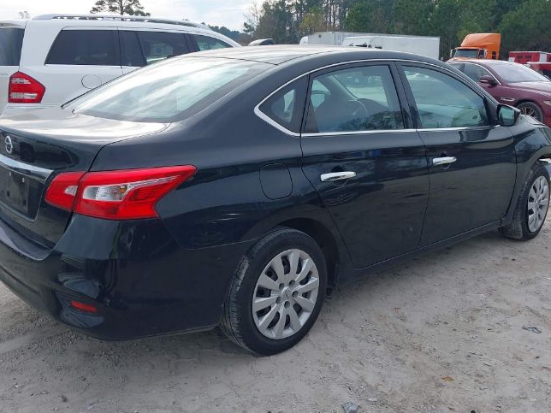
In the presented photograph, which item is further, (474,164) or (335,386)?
(474,164)

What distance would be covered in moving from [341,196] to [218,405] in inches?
52.6

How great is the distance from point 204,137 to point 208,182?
0.24 meters

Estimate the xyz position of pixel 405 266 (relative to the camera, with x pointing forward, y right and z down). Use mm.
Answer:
(4717, 1045, 479)

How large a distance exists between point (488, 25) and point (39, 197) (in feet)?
190

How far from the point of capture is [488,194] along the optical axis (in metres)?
4.63

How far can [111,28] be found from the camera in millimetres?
7559

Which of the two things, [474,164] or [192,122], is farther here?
[474,164]

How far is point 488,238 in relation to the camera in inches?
214

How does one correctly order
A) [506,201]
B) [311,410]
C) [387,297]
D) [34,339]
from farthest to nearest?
[506,201] > [387,297] > [34,339] > [311,410]

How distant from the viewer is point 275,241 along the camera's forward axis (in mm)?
3088

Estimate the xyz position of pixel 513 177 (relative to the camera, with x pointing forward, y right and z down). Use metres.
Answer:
(4.89, 1.98, -0.24)

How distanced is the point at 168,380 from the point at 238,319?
0.50 meters

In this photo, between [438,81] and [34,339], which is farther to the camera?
[438,81]

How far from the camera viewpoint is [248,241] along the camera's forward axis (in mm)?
2977

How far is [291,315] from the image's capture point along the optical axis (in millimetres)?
3312

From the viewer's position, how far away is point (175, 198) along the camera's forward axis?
271 cm

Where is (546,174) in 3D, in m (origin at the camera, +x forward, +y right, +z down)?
(5.35, 2.46, -0.29)

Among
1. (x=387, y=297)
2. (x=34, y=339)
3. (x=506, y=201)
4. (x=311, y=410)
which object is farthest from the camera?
(x=506, y=201)

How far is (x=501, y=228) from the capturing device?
17.6ft

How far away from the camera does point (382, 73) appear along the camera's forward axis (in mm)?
3922

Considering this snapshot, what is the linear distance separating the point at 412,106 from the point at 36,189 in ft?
8.12

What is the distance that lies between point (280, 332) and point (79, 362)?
112cm
